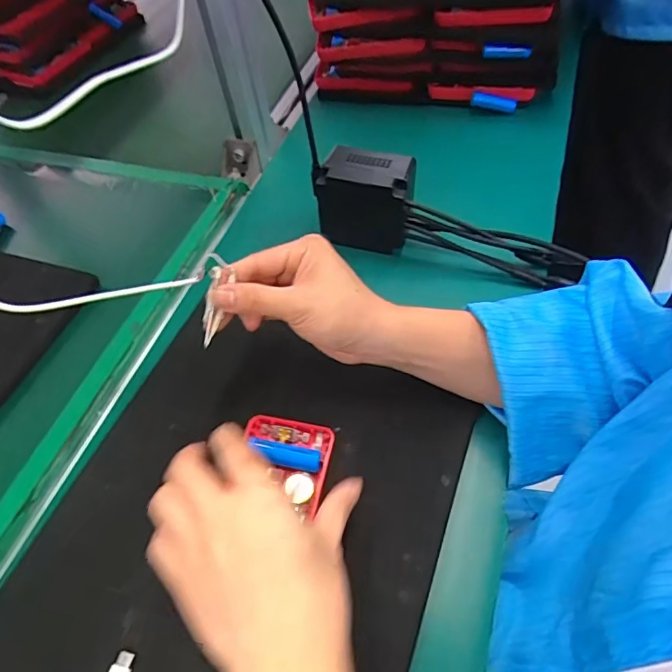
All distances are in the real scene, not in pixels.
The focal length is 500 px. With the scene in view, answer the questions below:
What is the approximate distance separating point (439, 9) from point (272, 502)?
0.522 m

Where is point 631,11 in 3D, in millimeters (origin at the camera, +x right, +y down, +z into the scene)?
(352, -386, 600)

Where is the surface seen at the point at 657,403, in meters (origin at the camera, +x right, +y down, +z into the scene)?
(0.170, 0.036, 0.268)

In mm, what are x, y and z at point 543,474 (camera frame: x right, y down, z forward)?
(143, 95, 348)

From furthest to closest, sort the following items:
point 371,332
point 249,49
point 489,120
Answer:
point 489,120 → point 249,49 → point 371,332

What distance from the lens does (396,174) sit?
424mm

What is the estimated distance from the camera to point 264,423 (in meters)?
0.360

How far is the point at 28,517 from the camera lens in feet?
1.139

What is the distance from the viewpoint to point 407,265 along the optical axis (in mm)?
462

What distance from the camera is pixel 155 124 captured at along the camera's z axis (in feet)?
2.737

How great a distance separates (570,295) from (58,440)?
0.393 metres

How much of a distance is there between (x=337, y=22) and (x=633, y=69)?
0.351 metres

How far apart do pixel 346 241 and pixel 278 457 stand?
229 mm

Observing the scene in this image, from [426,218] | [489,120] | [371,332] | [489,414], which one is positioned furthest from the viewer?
[489,120]

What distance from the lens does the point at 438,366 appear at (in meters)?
0.340

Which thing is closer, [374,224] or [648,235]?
[374,224]

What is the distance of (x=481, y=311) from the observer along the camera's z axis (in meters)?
0.335

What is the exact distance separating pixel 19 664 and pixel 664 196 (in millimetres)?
965

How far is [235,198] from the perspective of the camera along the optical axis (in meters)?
0.532

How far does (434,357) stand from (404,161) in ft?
0.624

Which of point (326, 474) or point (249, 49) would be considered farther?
point (249, 49)

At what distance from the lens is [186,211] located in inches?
21.12
